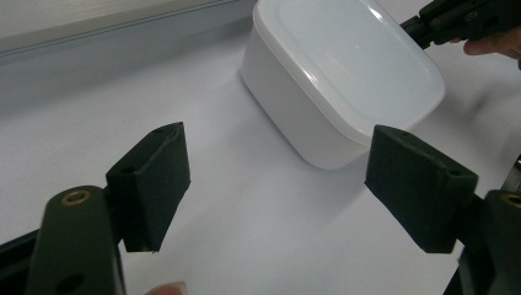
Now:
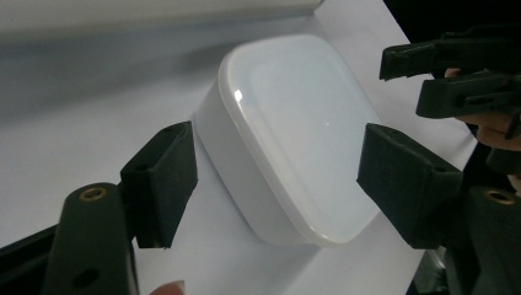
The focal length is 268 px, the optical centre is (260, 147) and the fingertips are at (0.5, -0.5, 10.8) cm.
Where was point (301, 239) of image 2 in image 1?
[357, 148]
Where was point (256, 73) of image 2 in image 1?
[284, 7]
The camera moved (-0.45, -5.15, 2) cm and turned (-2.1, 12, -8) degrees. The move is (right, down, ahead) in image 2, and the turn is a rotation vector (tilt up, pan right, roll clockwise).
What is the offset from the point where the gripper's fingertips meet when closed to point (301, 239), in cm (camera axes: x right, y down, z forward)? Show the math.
Match in image 1: (357, 148)
Lens distortion: small
Without the rotation = (357, 148) rotated by (2.1, -12, 8) degrees = (297, 147)
Shift in y = 147 - 239 = -92 px
Pixels from centre = 147 - 147 = 0 px
Depth = (focal length × move down - pixels from centre × move ahead) / shift = (268 × (-5.15) - 0 × 2) / (-92) = (-1380.2 - 0) / (-92) = -1380.2 / (-92) = 15.0 cm
Right of the camera = (x - centre x) × depth / focal length = (301 - 260) × 15.0 / 268 = 2.3 cm
Down from the camera = (y - centre y) × depth / focal length = (239 - 147) × 15.0 / 268 = 5.1 cm
From the fingertips = (right, down, depth) - fingertips = (2.3, 5.1, 15.0) - (0.5, -0.5, 10.8) = (1.8, 5.6, 4.2) cm
If I closed now, would that point be between the fingertips? no
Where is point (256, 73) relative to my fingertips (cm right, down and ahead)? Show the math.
Match in image 1: (284, 7)
Lens distortion: small
Without the rotation = (284, 7) rotated by (2.1, -12, 8) degrees = (248, -4)
Shift in y = -4 - 73 = -77 px
Pixels from centre = -4 - 147 = -151 px
Depth = (focal length × move down - pixels from centre × move ahead) / shift = (268 × (-5.15) - (-151) × 2) / (-77) = (-1380.2 - (-302)) / (-77) = -1078.2 / (-77) = 14.0 cm
Right of the camera = (x - centre x) × depth / focal length = (256 - 260) × 14.0 / 268 = -0.2 cm
Down from the camera = (y - centre y) × depth / focal length = (73 - 147) × 14.0 / 268 = -3.9 cm
From the fingertips = (right, down, depth) - fingertips = (-0.2, -3.9, 14.0) - (0.5, -0.5, 10.8) = (-0.7, -3.4, 3.2) cm
If I closed now, would that point be between the fingertips? no
